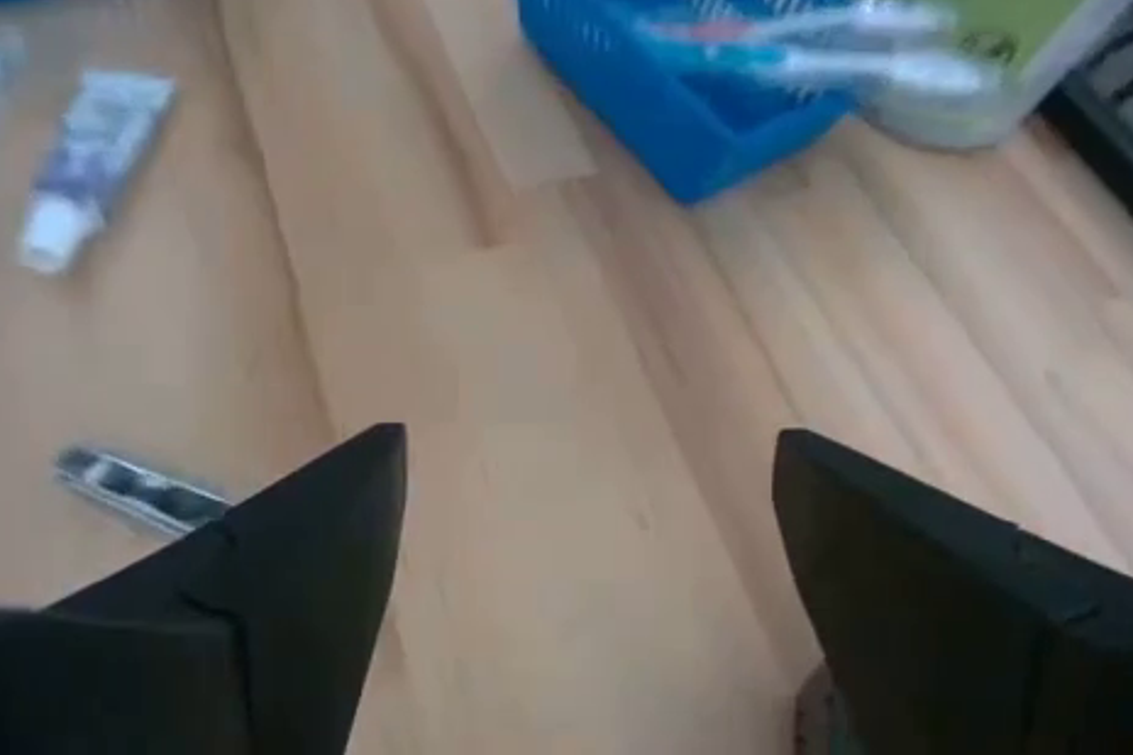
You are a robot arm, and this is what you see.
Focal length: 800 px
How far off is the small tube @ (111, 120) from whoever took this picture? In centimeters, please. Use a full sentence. From the viewpoint of this photo, the small tube @ (111, 120) is 30.3 centimeters away.
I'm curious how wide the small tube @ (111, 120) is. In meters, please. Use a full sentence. A grasp on the small tube @ (111, 120) requires a jaw opening of about 0.028 meters.
